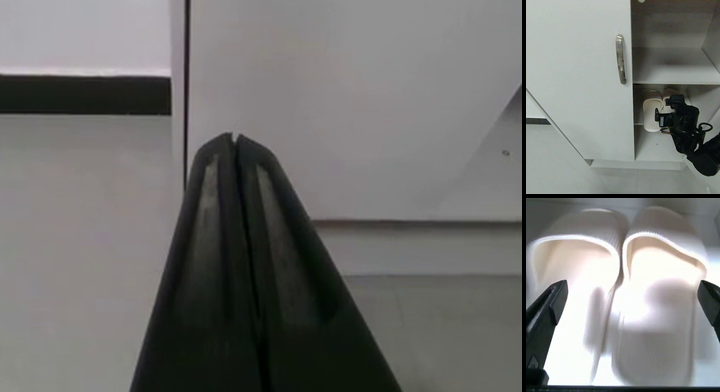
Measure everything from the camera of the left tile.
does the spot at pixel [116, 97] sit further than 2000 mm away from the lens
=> no
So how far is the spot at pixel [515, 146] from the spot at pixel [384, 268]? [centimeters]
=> 16.8 cm
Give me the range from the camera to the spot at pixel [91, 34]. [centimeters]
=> 55.9 cm
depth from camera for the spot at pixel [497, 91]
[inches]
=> 14.3 in
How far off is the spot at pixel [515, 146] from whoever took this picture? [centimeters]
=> 53.4 cm
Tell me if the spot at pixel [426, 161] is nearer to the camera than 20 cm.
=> no
